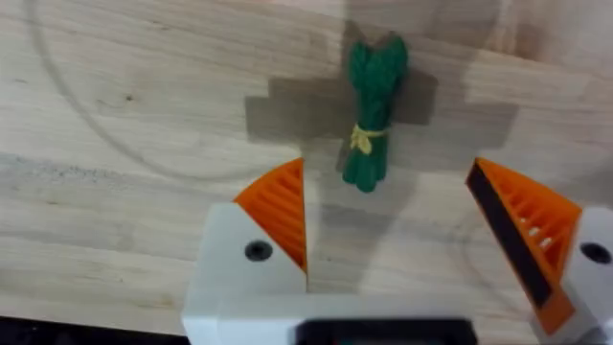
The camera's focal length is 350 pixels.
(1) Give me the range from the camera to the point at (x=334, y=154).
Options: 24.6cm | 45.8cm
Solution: 24.6cm
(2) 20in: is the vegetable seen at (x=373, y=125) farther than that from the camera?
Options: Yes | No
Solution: No
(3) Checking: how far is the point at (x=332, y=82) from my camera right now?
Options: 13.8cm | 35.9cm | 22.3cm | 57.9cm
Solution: 22.3cm
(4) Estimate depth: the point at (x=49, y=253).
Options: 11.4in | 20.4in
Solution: 11.4in
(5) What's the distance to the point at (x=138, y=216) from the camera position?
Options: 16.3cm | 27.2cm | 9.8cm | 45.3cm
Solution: 27.2cm
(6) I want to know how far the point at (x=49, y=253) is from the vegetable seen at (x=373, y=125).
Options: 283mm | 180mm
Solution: 283mm
